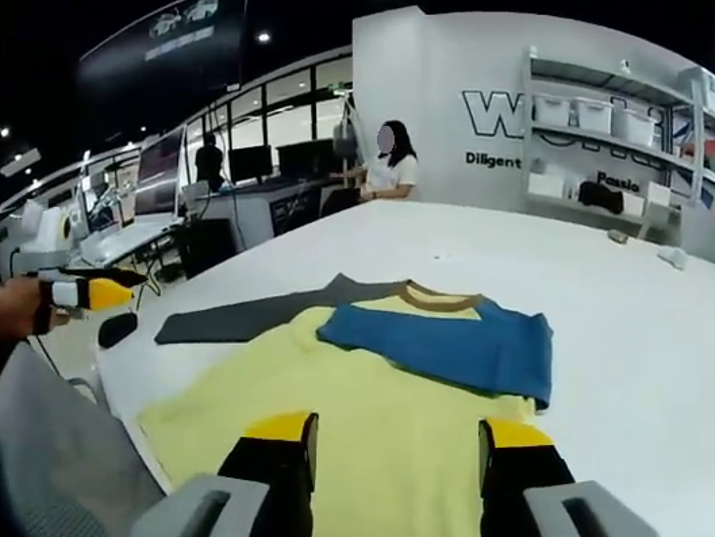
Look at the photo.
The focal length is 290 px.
1. Is it the case that the spot at 541,192 lies farther from the camera than the spot at 269,152? Write 1 for yes and 0 for no.
0
2. What depth does the camera see the spot at 457,102 at (cm)? A rough figure will do. Reply in plain English.
Maybe 225 centimetres.
3. The spot at 481,144 is less than 150 centimetres from camera, true? Write 1 for yes and 0 for no.
0
4. How far is it from the spot at 541,192 over to the spot at 334,257 (cm)? A rough figure will do. Reply in plain English.
It comes to 180 centimetres.
5. Tell me the distance from the camera to the spot at 564,114. [cm] A rough figure will do. Reply in plain English.
Approximately 142 centimetres.
6. i need the depth for the spot at 473,479
[cm] A rough figure will do. Reply in plain English.
16 centimetres or so.
7. Let me know the depth of the spot at 334,257. [cm] A rough figure will do. Reply in plain English.
The depth is 63 centimetres.
